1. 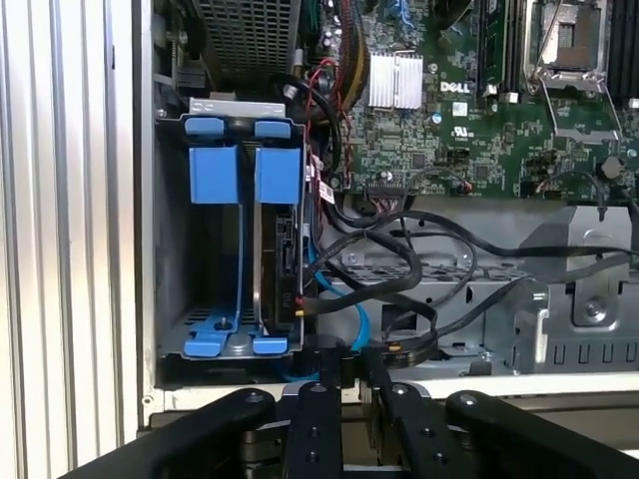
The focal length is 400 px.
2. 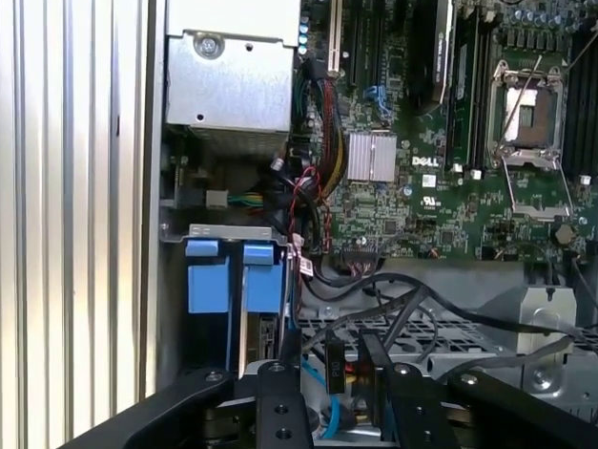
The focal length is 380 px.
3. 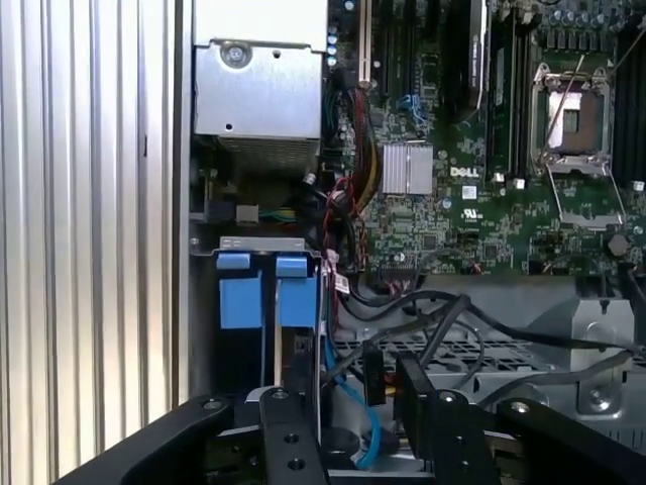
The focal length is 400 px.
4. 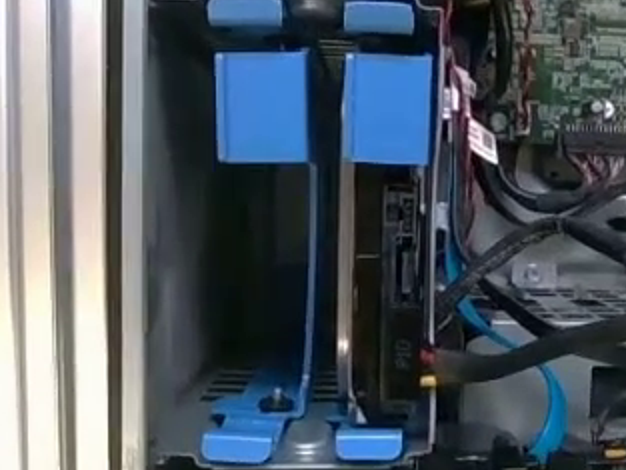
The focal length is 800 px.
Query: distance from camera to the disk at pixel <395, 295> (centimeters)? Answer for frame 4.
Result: About 19.7 cm.
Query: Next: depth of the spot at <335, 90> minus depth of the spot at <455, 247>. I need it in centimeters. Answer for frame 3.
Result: About -6.0 cm.
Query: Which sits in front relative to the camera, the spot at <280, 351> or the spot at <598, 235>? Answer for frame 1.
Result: The spot at <280, 351>.
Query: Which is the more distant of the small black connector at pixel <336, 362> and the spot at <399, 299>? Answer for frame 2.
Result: The spot at <399, 299>.
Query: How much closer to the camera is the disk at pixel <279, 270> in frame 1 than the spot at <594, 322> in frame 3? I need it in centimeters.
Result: 9.3 cm.
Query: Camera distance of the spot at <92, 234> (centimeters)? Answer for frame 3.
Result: About 34.8 cm.
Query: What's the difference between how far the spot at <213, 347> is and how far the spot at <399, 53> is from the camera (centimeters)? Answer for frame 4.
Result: About 7.8 cm.
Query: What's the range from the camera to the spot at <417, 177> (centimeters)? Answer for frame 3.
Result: About 34.7 cm.
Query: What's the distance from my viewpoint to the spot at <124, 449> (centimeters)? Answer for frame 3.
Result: About 8.9 cm.
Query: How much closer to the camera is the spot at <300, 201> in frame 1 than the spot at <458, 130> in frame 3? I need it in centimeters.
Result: 15.9 cm.
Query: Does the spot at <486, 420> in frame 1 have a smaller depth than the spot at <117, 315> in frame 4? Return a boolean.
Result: True
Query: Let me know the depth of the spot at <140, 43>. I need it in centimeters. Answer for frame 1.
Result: About 16.6 cm.
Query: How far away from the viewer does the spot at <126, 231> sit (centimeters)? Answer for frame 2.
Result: About 34.7 cm.
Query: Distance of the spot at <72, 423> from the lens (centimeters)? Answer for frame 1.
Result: About 32.9 cm.
